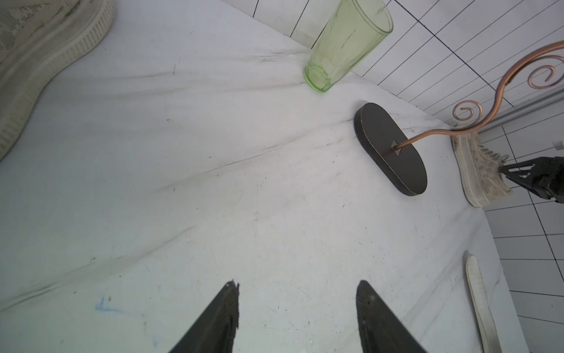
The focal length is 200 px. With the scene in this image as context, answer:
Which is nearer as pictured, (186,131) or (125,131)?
(125,131)

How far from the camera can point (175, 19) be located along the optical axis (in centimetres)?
27.2

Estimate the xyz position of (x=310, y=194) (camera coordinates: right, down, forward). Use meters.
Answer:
(0.030, 0.025, 0.298)

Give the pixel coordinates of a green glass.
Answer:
[345,43]

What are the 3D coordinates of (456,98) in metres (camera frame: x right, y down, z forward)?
(0.484, -0.214, 0.575)

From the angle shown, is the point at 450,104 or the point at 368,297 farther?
the point at 450,104

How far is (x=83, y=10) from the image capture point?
18.5 cm

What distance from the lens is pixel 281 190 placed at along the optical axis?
10.90 inches

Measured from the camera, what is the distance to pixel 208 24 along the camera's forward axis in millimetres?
297

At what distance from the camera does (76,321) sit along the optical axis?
15.3cm

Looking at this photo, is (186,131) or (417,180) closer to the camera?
(186,131)

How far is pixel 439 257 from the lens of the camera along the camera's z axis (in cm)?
41.9

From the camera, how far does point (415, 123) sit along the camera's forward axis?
54.0cm

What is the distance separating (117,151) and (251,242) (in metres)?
0.164

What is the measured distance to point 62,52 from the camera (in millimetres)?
179

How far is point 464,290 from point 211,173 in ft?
1.853

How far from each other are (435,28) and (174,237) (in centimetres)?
56.3

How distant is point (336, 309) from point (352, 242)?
92 millimetres

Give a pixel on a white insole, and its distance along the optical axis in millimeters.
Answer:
(482,306), 439 millimeters
